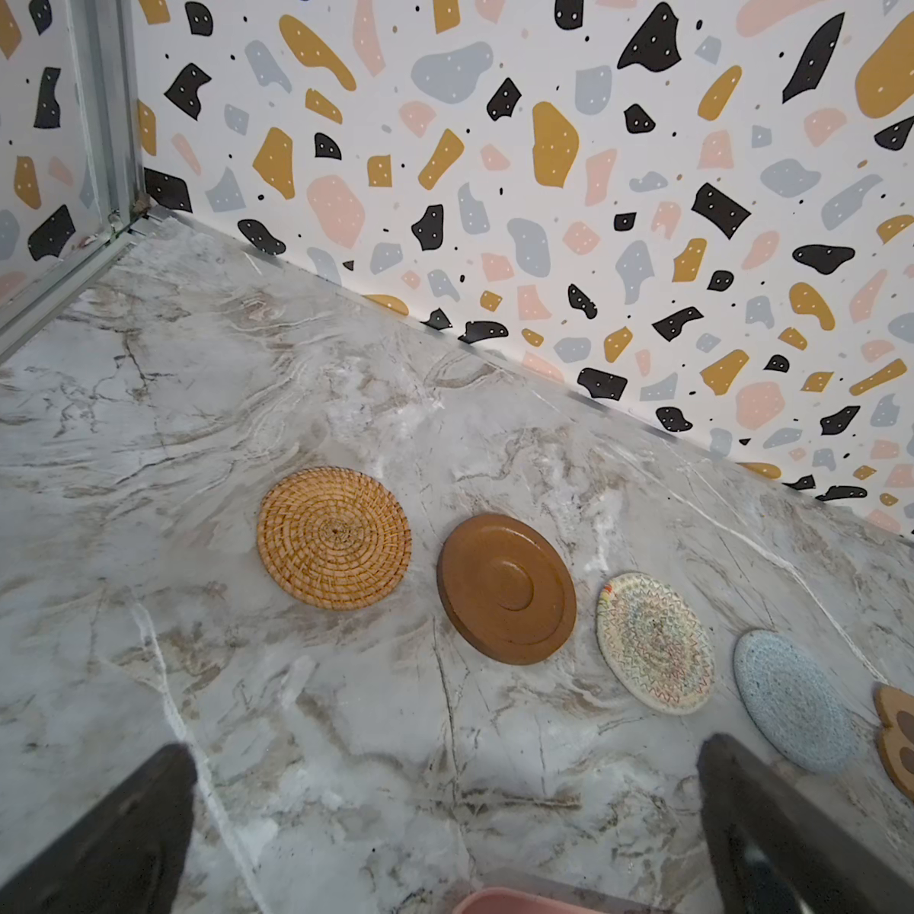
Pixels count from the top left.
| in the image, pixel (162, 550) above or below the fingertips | above |
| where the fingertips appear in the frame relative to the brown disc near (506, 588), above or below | below |
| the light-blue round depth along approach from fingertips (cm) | 23.7 |
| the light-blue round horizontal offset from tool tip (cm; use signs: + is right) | +29.0 |
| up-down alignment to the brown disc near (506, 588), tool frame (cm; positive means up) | -14.8 |
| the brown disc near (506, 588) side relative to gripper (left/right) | right |
